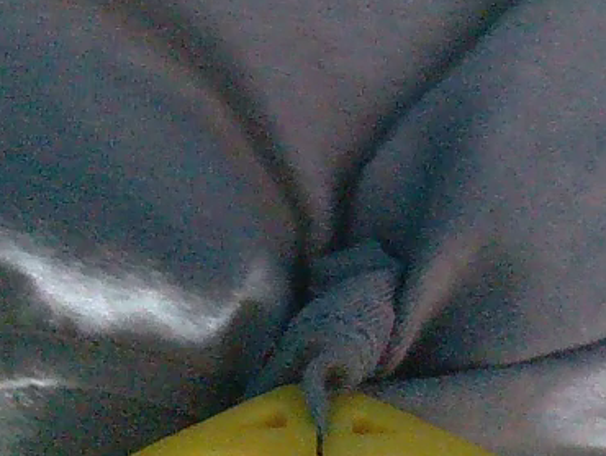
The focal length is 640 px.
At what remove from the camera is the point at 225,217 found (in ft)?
0.36

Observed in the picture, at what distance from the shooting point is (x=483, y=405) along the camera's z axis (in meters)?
0.10

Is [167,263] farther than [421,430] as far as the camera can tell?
Yes

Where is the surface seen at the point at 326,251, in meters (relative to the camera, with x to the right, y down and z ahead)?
(0.004, 0.004, 0.118)

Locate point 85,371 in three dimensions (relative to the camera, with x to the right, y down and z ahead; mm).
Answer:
(-33, 22, 99)

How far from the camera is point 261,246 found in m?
0.11

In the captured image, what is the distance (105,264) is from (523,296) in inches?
2.69

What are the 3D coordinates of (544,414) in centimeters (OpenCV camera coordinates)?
(4.0, 3.0, 10.5)

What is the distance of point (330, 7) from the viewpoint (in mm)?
128

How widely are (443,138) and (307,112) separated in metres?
0.03

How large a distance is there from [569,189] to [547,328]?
0.03m

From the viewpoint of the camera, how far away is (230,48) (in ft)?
0.39

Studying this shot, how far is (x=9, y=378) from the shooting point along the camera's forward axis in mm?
96

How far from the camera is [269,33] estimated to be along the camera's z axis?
0.403 ft

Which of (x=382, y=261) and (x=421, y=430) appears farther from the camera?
(x=382, y=261)

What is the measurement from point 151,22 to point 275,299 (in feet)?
0.19

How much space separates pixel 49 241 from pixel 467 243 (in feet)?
0.22

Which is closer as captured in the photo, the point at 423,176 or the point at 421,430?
the point at 421,430

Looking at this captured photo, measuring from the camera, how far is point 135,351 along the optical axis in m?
0.10

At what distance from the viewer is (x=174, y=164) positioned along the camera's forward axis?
10.9cm

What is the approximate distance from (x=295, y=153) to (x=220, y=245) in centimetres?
2.5
